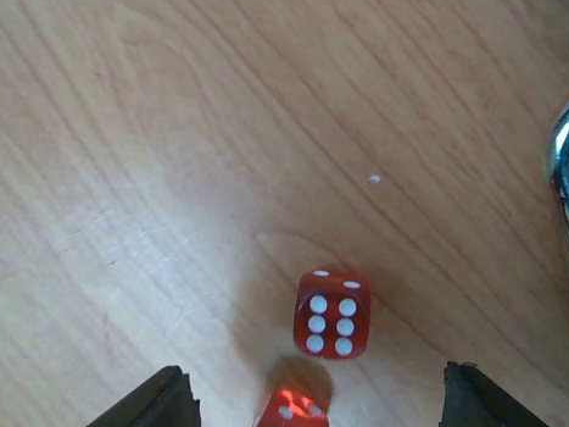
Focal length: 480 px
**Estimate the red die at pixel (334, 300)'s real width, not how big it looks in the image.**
I'd put it at 16mm.

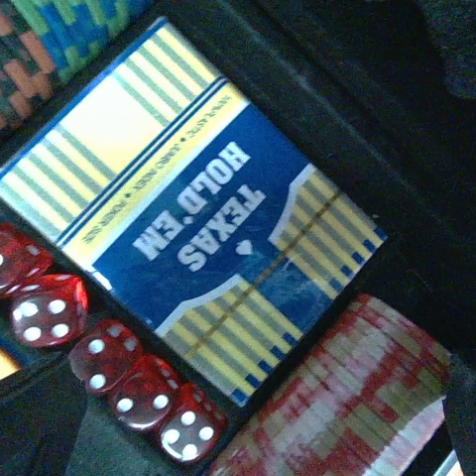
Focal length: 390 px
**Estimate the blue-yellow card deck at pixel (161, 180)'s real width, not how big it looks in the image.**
I'd put it at 89mm.

